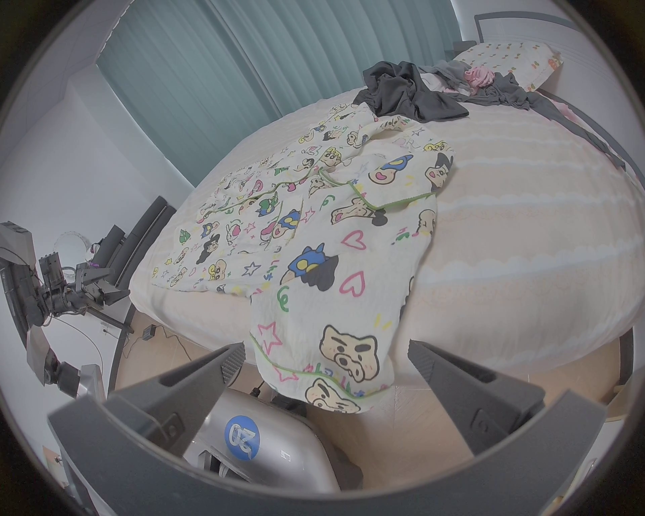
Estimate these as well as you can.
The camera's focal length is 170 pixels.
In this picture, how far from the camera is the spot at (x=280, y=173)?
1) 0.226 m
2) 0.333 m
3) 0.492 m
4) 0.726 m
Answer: 2)
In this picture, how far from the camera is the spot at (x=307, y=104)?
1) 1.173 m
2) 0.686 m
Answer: 1)
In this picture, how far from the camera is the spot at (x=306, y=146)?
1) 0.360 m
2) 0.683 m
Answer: 1)
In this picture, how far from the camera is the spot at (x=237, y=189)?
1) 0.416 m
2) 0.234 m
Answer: 1)
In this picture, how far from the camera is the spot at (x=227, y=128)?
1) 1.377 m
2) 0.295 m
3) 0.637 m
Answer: 1)
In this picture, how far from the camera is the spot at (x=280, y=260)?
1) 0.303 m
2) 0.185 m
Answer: 2)
